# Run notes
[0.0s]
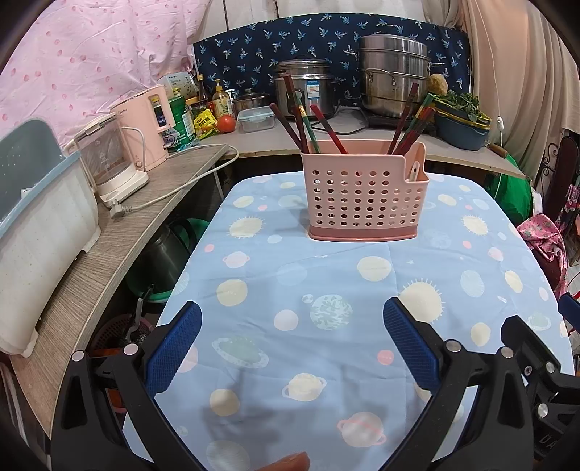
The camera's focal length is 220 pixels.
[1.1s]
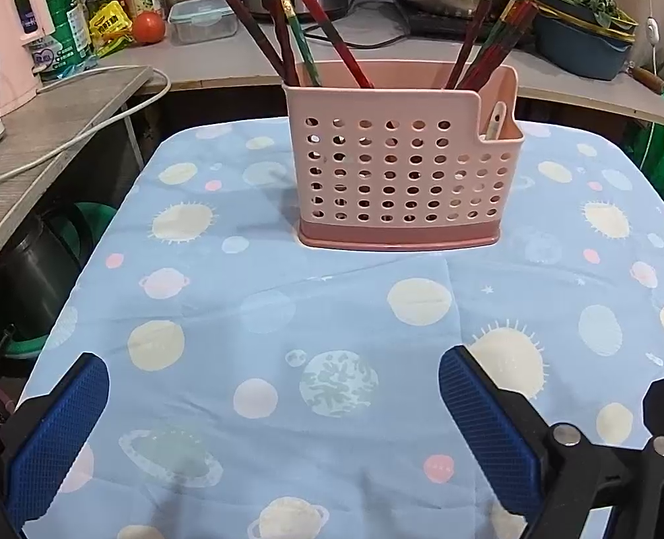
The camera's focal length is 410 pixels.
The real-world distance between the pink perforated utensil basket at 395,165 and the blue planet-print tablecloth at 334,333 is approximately 13 cm.
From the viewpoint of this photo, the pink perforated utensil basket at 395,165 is 29 cm away.
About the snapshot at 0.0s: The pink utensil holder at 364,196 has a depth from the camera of 29 cm.
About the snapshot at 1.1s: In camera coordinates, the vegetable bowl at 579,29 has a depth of 53 cm.
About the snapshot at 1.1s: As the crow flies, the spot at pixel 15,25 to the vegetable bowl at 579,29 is 96 cm.
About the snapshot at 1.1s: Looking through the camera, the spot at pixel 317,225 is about 34 cm away.
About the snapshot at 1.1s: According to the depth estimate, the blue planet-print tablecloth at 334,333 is 29 cm from the camera.
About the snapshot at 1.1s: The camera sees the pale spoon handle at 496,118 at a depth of 32 cm.
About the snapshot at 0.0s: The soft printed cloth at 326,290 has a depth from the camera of 28 cm.
